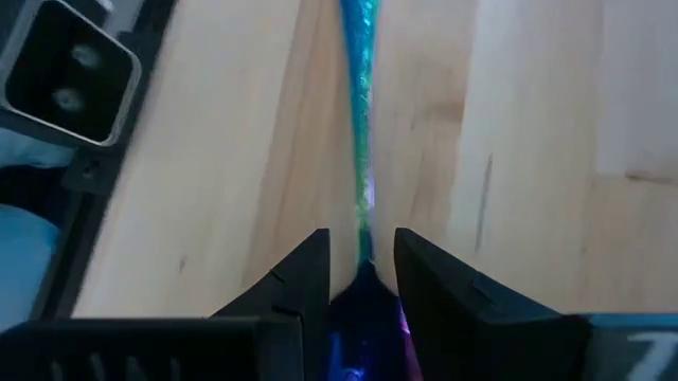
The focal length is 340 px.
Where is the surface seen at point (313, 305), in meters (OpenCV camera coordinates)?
(-0.005, 0.024, 0.073)

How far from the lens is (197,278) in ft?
0.439

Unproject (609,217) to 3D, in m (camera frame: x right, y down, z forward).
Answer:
(0.091, 0.009, 0.114)

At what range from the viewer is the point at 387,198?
0.128 meters

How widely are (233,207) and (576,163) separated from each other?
12.8cm

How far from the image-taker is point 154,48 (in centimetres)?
16.1

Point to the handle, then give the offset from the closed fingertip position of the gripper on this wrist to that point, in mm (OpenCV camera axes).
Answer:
[359, 96], offset (-2, -56, 30)

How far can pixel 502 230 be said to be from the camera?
0.119m

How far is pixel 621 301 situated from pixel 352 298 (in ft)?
0.282

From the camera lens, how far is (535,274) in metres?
0.114

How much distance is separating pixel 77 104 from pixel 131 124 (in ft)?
0.090

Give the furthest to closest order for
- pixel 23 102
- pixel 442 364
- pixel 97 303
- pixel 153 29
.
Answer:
pixel 153 29 > pixel 97 303 > pixel 23 102 > pixel 442 364

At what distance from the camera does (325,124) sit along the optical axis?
139mm

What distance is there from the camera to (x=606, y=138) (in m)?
0.120

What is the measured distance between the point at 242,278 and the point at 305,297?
7.3 cm

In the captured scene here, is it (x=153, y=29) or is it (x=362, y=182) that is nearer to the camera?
(x=362, y=182)

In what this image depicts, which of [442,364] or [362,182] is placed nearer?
[442,364]

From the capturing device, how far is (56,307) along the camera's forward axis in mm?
140
